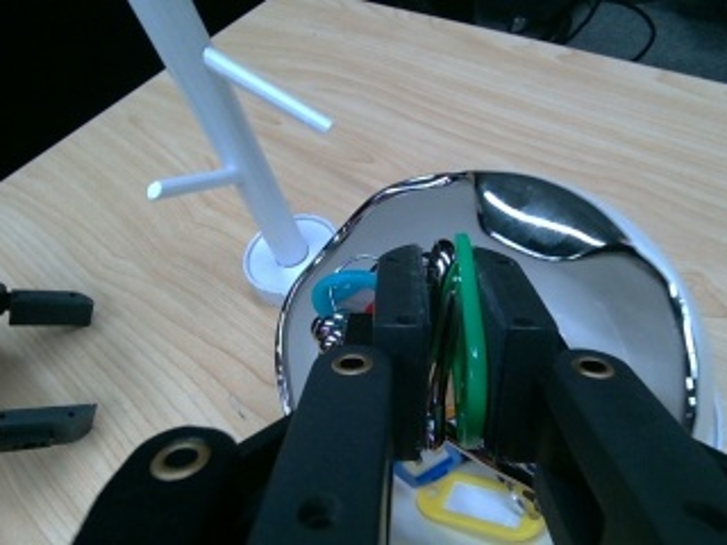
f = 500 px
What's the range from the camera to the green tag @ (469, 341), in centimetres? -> 8.3 centimetres
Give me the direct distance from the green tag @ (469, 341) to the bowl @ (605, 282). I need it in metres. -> 0.069 metres
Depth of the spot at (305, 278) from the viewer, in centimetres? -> 18.0 centimetres
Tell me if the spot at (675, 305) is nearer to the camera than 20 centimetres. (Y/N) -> Y
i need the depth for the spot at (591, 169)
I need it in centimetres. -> 29.2 centimetres
